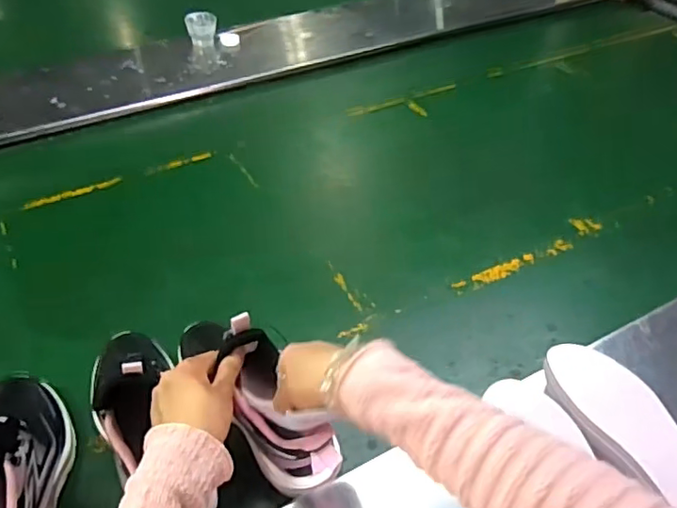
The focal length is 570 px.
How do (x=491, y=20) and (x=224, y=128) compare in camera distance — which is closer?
(x=224, y=128)

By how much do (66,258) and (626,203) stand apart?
844 mm

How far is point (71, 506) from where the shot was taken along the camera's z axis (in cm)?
55.7

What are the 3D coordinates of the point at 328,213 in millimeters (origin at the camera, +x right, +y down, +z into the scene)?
(-17, -60, 864)

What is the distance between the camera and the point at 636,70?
121.7 centimetres

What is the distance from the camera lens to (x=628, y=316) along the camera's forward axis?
0.717 m

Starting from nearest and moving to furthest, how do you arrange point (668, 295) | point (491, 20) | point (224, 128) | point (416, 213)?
point (668, 295), point (416, 213), point (224, 128), point (491, 20)

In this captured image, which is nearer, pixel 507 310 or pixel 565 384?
pixel 565 384

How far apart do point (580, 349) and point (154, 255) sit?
565 millimetres

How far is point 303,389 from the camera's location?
443 mm

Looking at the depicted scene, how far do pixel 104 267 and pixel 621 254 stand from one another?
0.729 m

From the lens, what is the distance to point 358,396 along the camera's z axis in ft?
1.290

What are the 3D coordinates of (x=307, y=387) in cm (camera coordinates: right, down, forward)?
(-2.5, 10.5, 44.1)

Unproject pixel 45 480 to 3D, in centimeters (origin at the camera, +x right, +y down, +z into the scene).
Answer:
(-27.3, 21.0, 51.3)

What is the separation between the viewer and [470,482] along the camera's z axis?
350 millimetres

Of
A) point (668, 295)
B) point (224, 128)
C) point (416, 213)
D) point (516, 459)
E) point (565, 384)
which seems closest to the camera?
point (516, 459)

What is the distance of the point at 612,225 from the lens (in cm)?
86.7

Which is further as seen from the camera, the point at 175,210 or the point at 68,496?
the point at 175,210

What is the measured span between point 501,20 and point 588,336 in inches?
41.76

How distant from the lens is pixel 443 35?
4.847ft

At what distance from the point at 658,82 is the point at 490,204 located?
1.931 feet

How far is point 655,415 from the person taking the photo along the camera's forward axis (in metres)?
0.520

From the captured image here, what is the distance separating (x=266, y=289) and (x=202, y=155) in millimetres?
323
